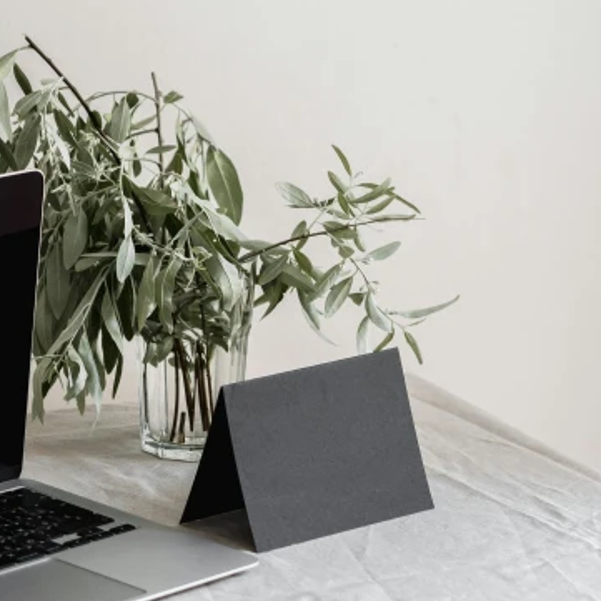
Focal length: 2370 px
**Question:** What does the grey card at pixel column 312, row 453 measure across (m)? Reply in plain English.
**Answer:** The true width of the grey card at pixel column 312, row 453 is 0.11 m.

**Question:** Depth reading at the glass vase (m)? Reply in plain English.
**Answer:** The glass vase sits 1.79 m from the camera.

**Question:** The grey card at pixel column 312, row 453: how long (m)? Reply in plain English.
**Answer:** The longest side of the grey card at pixel column 312, row 453 is approximately 0.16 m.

